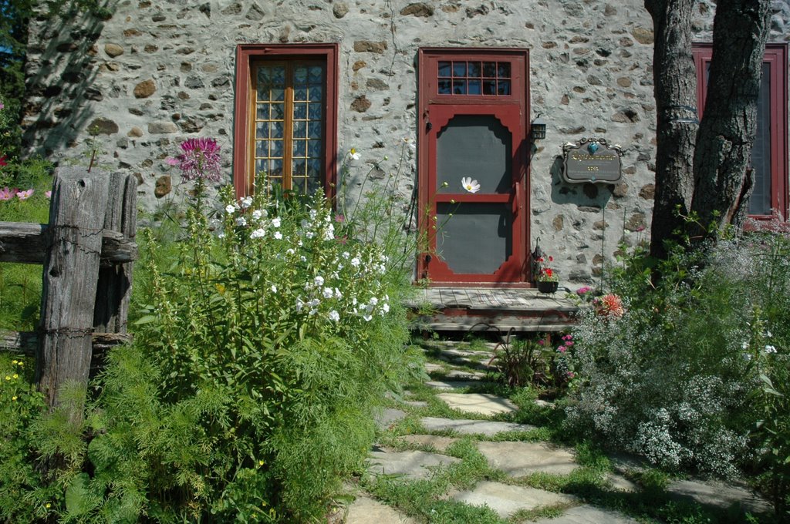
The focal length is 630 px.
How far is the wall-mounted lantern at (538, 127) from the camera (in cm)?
714.1
